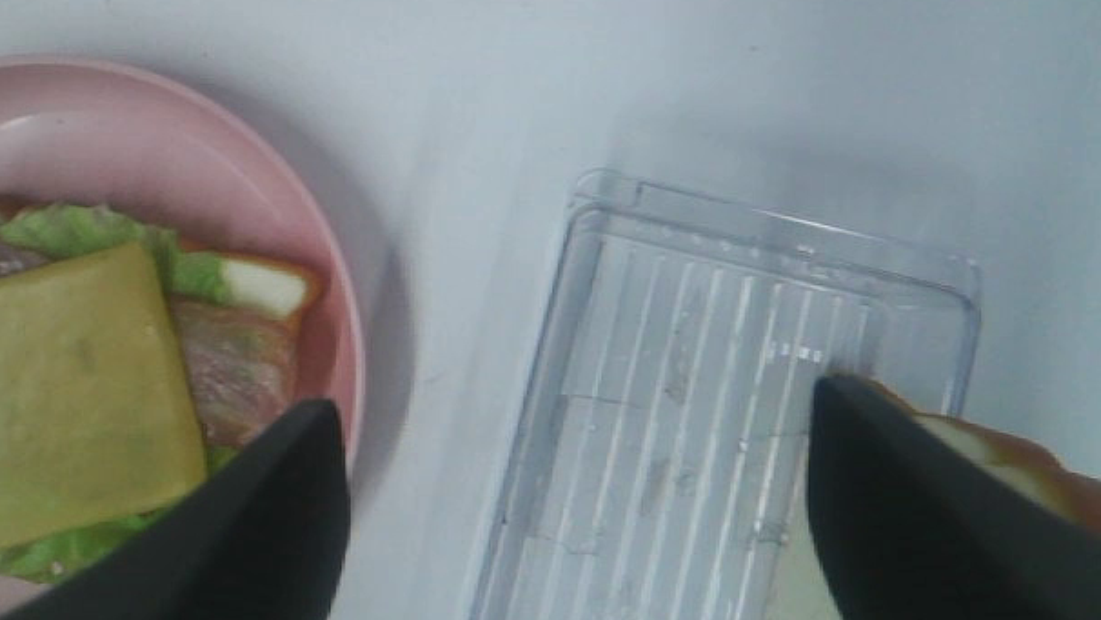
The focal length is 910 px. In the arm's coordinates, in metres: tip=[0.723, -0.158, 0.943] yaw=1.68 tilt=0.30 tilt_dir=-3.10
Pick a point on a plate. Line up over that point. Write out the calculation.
Plate: at (77, 130)
Going straight down, the gripper lands at: (537, 267)
Error right in the picture ≈ -0.158 m
Error up in the picture ≈ 0.046 m
Picture right, in the arm's axes = (cos(yaw), sin(yaw)) = (cos(1.68), sin(1.68)) = (-0.109, 0.994)
Picture up, in the arm's axes = (-sin(yaw), cos(yaw)) = (-0.994, -0.109)
Move = error right × picture right + error up × picture up = -0.158 × (-0.109, 0.994) + 0.046 × (-0.994, -0.109) = (-0.029, -0.162) m
Goal = tip + move = (0.723, -0.158) + (-0.029, -0.162) = (0.694, -0.320) m
Length of the move = √((-0.029)² + (-0.162)²) = 0.165 m
Already lined up (within 0.02 m)? 0.165 ≥ 0.02, so no
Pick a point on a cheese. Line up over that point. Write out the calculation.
Cheese: at (93, 439)
Going straight down, the gripper lands at: (537, 267)
Error right in the picture ≈ -0.138 m
Error up in the picture ≈ -0.050 m
Picture right, in the arm's axes = (cos(yaw), sin(yaw)) = (cos(1.68), sin(1.68)) = (-0.109, 0.994)
Picture up, in the arm's axes = (-sin(yaw), cos(yaw)) = (-0.994, -0.109)
Move = error right × picture right + error up × picture up = -0.138 × (-0.109, 0.994) + (-0.050) × (-0.994, -0.109) = (0.065, -0.132) m
Goal = tip + move = (0.723, -0.158) + (0.065, -0.132) = (0.788, -0.290) m
Length of the move = √(0.065² + (-0.132)²) = 0.147 m
Already lined up (within 0.02 m)? 0.147 ≥ 0.02, so no
